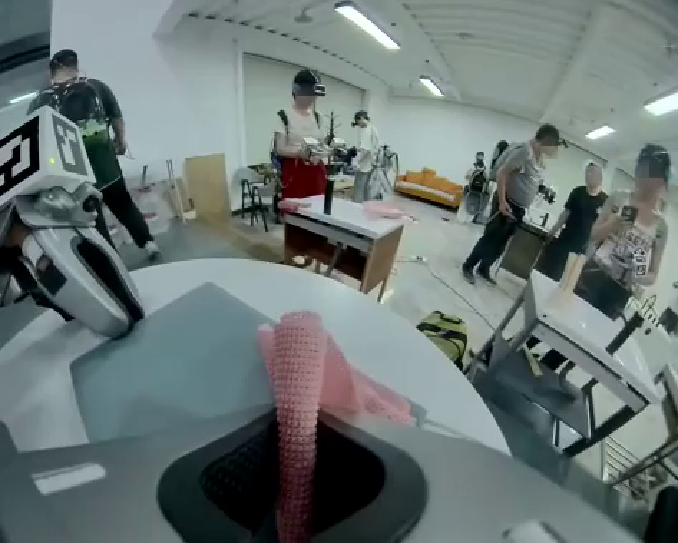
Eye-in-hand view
| the spot at pixel (x=463, y=278) camera range | 2.44 m |
| depth of the spot at pixel (x=258, y=161) | 3.42 m |
| the spot at pixel (x=129, y=142) depth from viewpoint | 1.65 m |
| the spot at pixel (x=258, y=161) → the spot at pixel (x=158, y=161) length | 1.71 m |
| direct distance the spot at pixel (x=347, y=106)–the spot at pixel (x=109, y=305) | 6.05 m |
| estimated depth of the spot at pixel (x=347, y=106) | 4.65 m |
| the spot at pixel (x=129, y=142) / the spot at pixel (x=457, y=378) distance | 3.34 m |
